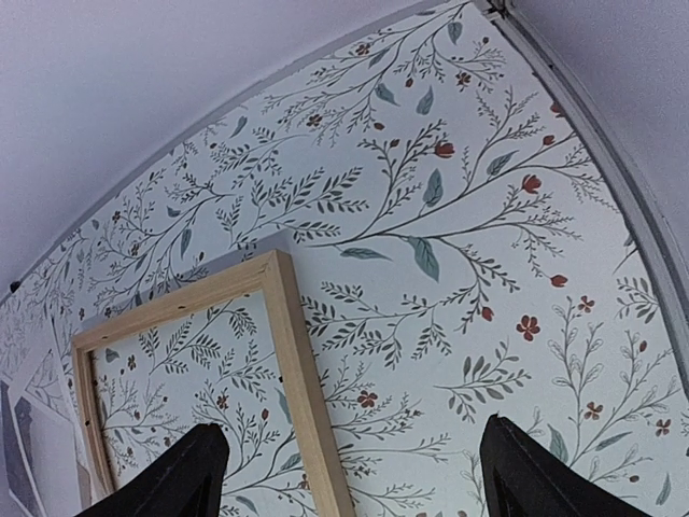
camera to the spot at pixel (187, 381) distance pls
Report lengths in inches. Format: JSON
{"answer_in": 12.7}
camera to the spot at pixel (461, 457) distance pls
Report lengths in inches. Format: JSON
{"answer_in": 8.9}
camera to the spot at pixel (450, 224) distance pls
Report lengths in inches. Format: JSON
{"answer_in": 10.4}
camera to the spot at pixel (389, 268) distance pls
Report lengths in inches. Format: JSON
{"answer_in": 10.8}
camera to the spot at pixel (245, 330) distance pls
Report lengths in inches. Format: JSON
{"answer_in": 12.2}
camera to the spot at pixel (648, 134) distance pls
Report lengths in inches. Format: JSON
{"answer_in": 7.9}
